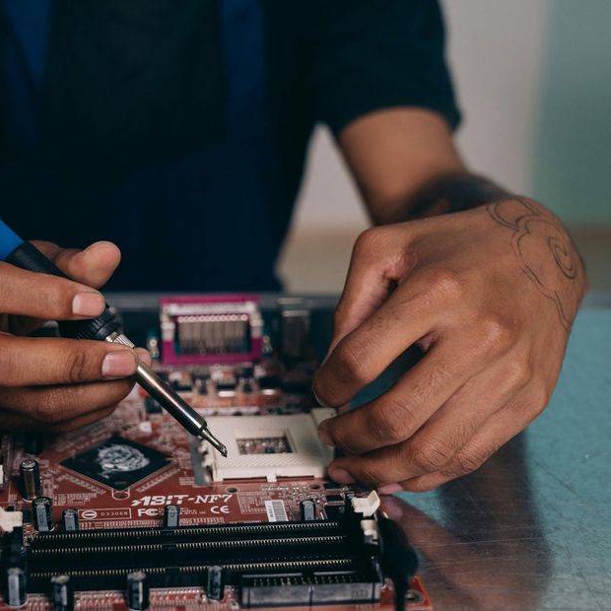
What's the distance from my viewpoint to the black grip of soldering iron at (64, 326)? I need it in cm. Roughly 56.9 centimeters from the viewpoint.
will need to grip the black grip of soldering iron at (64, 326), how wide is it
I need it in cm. 1.9 centimeters wide.
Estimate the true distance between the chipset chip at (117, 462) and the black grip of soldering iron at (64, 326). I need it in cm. 6.3 centimeters or so.
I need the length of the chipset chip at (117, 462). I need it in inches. Roughly 1.8 inches at its longest.
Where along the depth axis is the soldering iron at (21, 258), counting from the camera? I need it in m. 0.573 meters from the camera.
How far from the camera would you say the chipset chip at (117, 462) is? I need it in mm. It's roughly 584 millimeters from the lens.
